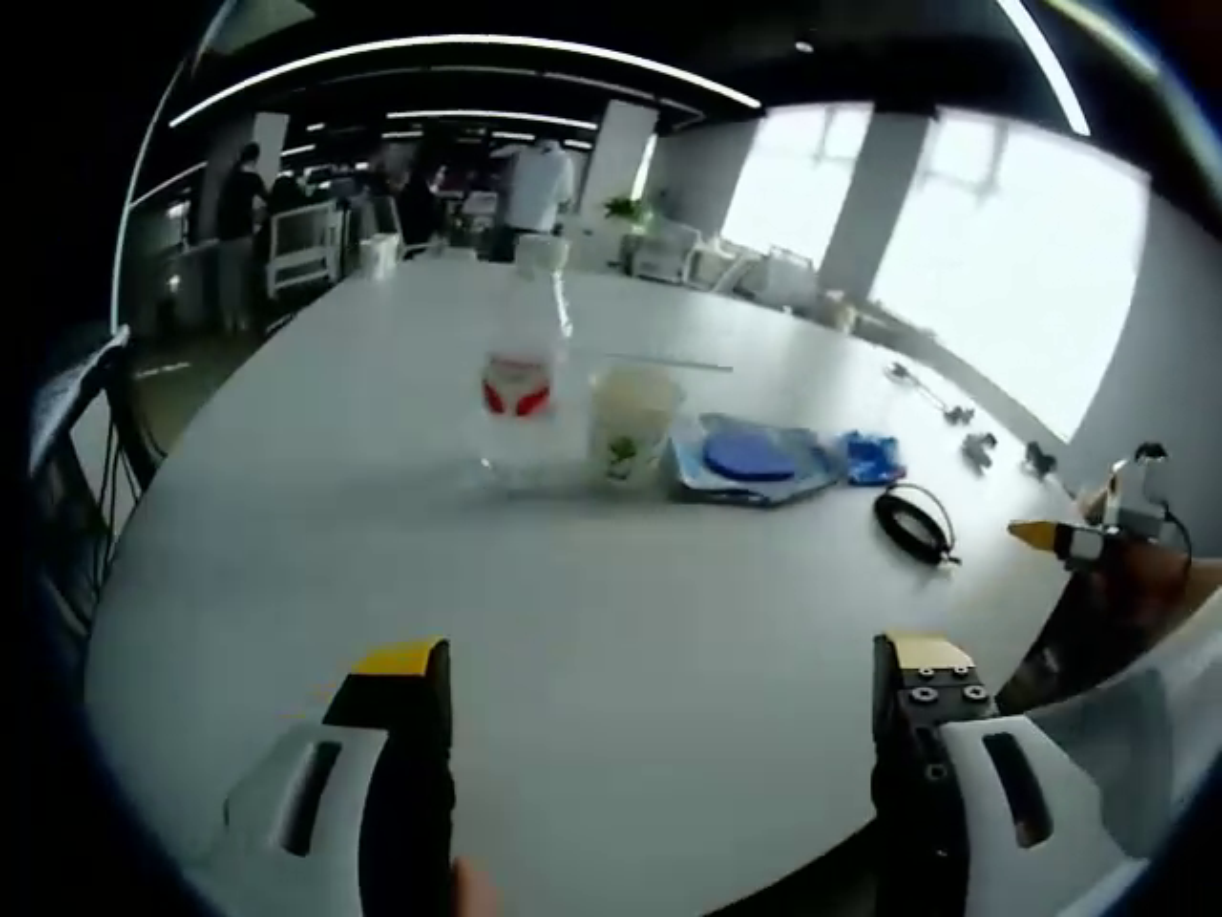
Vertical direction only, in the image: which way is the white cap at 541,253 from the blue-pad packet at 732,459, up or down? Up
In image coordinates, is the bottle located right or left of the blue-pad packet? Left
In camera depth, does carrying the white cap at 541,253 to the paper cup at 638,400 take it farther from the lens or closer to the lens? Farther
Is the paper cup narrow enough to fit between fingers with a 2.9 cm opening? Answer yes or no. No
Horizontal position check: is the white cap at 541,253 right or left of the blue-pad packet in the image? Left
